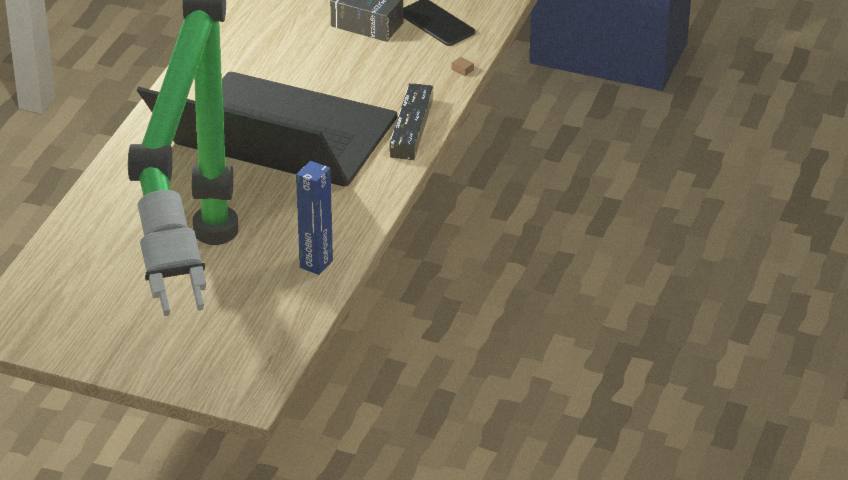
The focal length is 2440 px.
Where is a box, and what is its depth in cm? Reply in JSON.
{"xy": [314, 217], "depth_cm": 418.8}
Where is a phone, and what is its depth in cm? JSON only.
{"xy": [437, 22], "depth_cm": 487.0}
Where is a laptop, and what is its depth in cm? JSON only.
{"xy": [285, 141], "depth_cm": 434.5}
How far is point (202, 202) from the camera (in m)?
4.30
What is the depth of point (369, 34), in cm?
483.8
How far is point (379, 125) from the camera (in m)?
4.59
